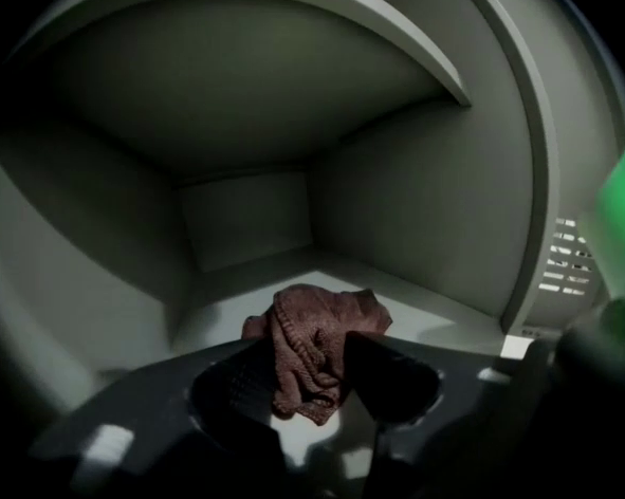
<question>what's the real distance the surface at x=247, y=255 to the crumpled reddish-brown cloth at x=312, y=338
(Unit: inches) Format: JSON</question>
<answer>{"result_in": 13.6}</answer>
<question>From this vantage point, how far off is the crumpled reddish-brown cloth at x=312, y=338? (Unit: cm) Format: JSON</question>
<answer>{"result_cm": 8.2}</answer>
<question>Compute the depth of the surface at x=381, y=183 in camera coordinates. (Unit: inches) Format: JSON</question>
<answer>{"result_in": 8.5}</answer>
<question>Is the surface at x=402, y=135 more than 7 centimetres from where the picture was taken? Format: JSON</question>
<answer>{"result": true}</answer>
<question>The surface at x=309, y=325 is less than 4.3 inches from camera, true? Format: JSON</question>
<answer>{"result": true}</answer>
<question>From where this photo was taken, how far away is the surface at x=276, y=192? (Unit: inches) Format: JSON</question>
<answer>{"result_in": 15.0}</answer>
